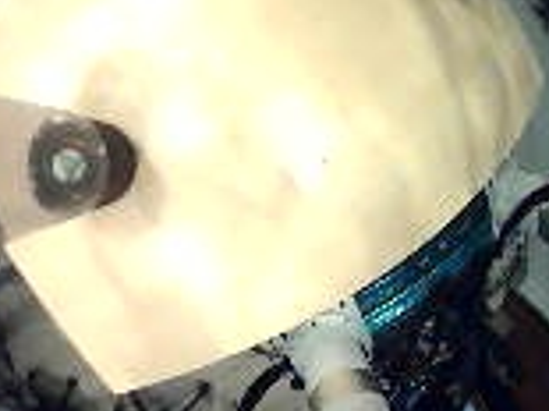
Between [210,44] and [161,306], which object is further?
[161,306]

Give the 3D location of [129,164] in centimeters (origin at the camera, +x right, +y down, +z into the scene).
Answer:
(-16.9, -5.5, 28.9)

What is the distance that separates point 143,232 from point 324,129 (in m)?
0.271

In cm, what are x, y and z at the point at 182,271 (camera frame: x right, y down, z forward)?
(-12.1, 9.1, 34.6)

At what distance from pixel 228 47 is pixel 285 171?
0.169 metres

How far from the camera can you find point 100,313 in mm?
335

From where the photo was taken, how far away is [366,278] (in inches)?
15.36

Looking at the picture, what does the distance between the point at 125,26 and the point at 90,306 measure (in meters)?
0.435

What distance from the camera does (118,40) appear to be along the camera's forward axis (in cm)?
28.7

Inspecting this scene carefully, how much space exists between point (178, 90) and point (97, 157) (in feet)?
0.512

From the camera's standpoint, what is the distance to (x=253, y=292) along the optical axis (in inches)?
14.45

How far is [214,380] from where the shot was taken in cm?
121.3

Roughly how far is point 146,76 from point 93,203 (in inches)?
7.58

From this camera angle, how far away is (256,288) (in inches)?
14.44

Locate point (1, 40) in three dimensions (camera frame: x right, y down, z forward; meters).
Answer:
(-0.391, -0.309, 0.239)

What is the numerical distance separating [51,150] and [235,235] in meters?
0.250

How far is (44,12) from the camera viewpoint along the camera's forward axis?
253 mm

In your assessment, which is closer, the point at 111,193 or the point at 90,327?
the point at 111,193

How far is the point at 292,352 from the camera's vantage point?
0.425 m

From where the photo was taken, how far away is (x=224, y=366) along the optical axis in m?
1.209

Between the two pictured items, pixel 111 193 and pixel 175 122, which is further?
pixel 175 122
